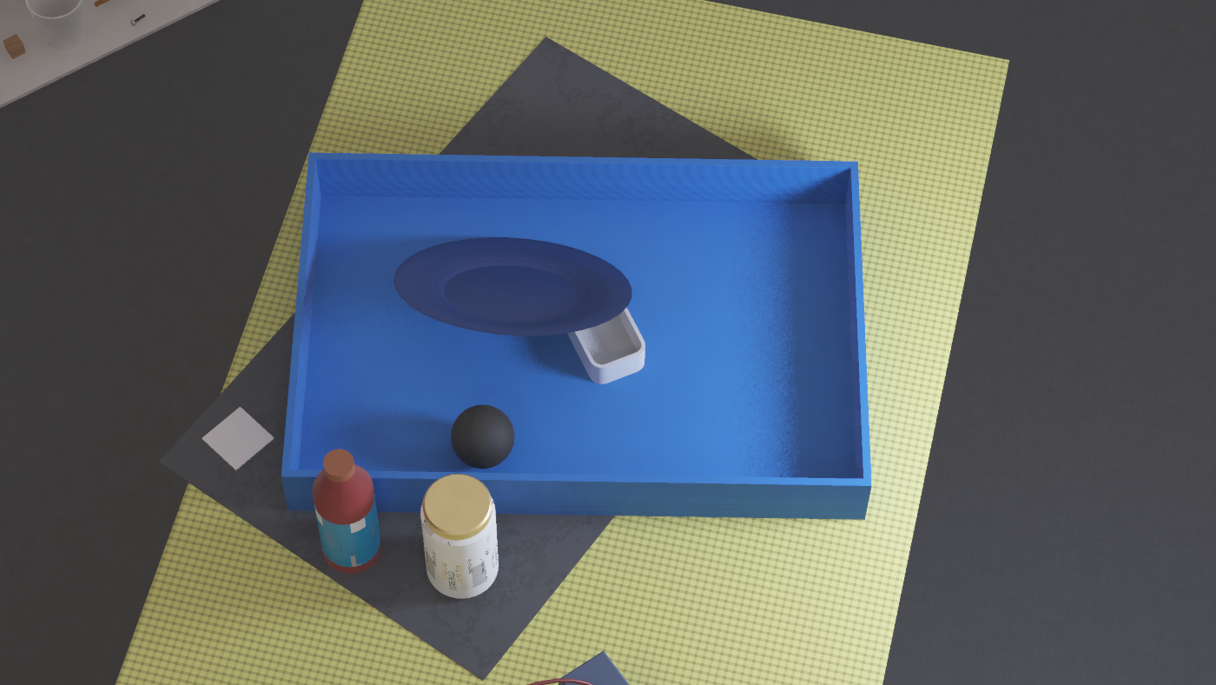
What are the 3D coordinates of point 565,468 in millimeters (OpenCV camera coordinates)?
(-45, 133, 2810)

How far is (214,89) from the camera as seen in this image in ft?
13.229

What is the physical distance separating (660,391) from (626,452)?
82 millimetres

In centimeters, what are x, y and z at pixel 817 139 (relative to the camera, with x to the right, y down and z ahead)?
(23.8, -23.0, 303.5)

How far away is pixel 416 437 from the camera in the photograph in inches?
111.32

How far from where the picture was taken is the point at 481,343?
2.887 metres

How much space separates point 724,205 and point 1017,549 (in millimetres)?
904

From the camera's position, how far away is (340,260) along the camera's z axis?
2940mm

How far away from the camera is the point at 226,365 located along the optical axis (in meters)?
3.786

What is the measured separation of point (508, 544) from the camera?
276.7 cm

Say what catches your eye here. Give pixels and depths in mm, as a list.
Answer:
- jar (459, 535): 2615 mm
- tile (238, 438): 2826 mm

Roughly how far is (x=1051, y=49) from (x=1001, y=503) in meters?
0.790

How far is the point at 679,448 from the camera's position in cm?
282.4

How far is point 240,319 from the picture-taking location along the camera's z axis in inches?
150.62

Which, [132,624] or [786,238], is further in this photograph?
[132,624]

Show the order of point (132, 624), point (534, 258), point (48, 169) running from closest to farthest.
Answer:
point (534, 258) < point (132, 624) < point (48, 169)

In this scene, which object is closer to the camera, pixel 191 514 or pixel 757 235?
pixel 191 514

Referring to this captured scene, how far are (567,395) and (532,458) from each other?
0.275 feet
